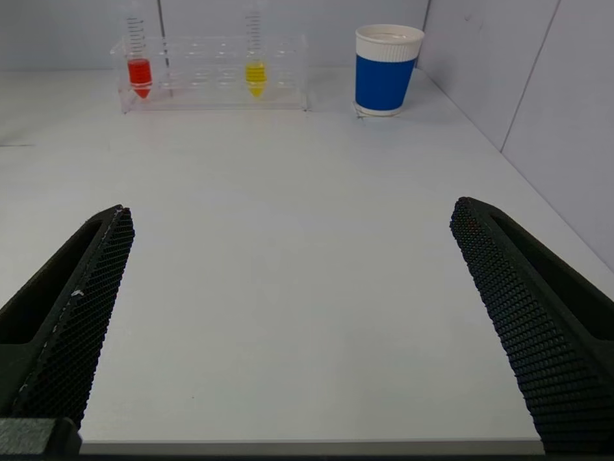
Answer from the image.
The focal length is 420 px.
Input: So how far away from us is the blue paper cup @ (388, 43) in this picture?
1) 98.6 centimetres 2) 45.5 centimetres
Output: 2
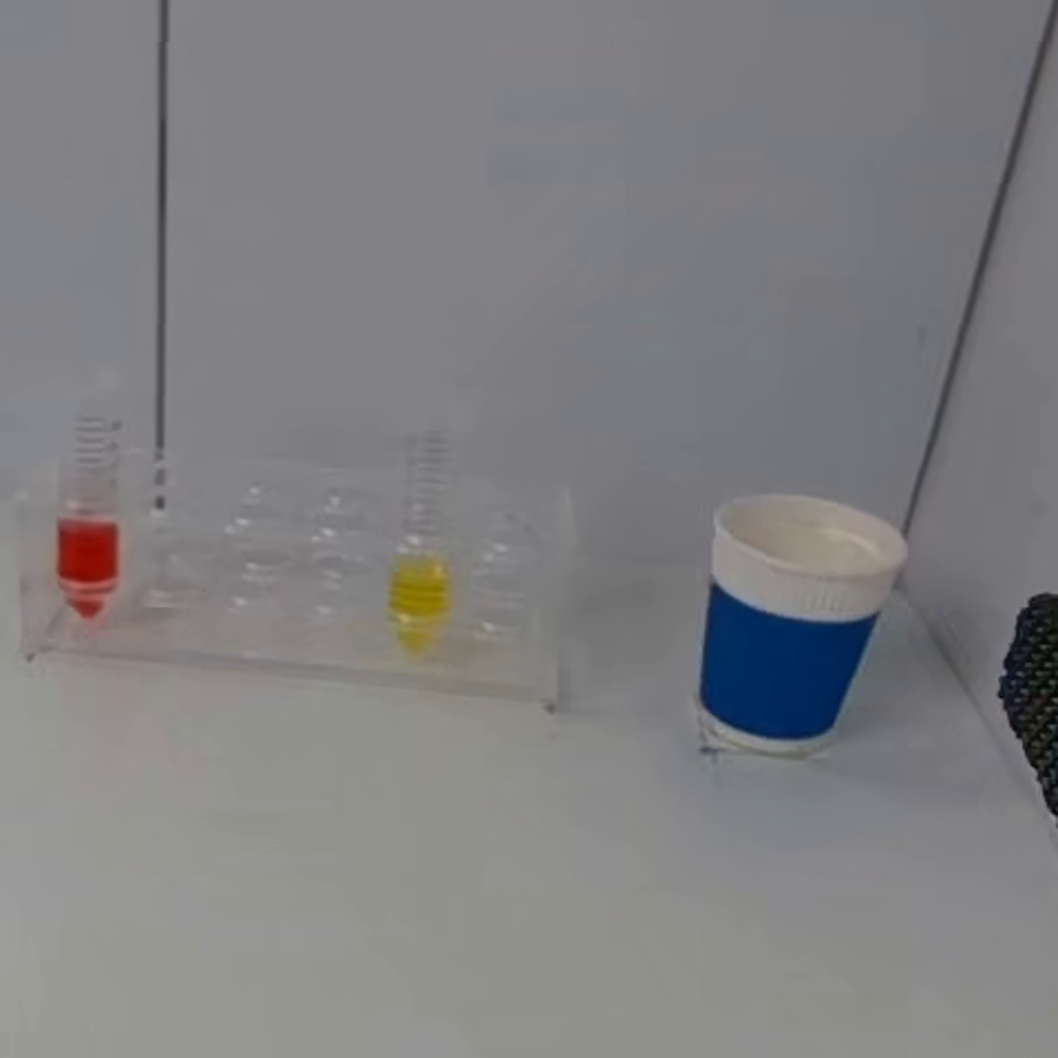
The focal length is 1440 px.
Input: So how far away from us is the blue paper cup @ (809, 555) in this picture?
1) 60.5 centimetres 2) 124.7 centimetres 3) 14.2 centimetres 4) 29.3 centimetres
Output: 1
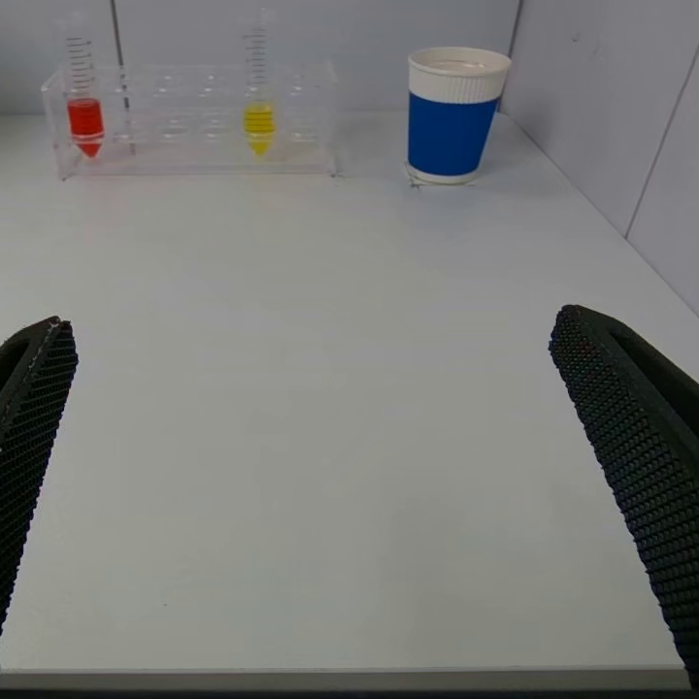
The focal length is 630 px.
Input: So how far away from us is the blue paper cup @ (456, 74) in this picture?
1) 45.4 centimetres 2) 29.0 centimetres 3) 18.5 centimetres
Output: 1
